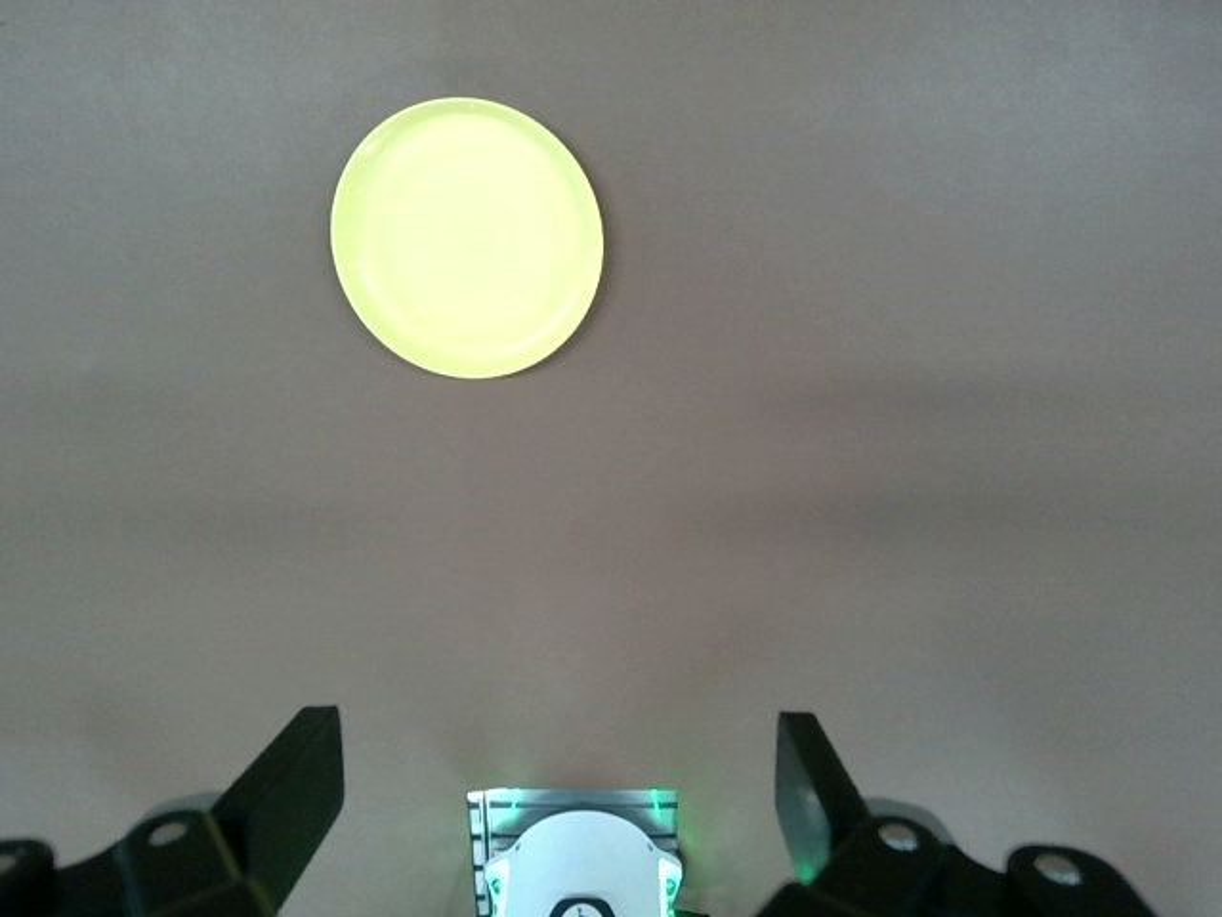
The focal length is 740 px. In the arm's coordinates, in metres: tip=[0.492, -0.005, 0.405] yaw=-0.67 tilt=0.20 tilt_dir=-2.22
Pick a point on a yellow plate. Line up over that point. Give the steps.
Yellow plate: pixel (464, 211)
Spot straight below the gripper: (591, 374)
Gap right in the picture ≈ -0.084 m
Gap up in the picture ≈ 0.116 m
Picture right, in the arm's axes = (cos(yaw), sin(yaw)) = (cos(-0.67), sin(-0.67)) = (0.784, -0.621)
Picture up, in the arm's axes = (-sin(yaw), cos(yaw)) = (0.621, 0.784)
Move = gap right × picture right + gap up × picture up = -0.084 × (0.784, -0.621) + 0.116 × (0.621, 0.784) = (0.006, 0.143) m
New position = tip + move = (0.492, -0.005) + (0.006, 0.143) = (0.498, 0.138) m
Length of the move = √(0.006² + 0.143²) = 0.143 m
Lined up to begin with (within 0.02 m)? 0.143 ≥ 0.02, so no
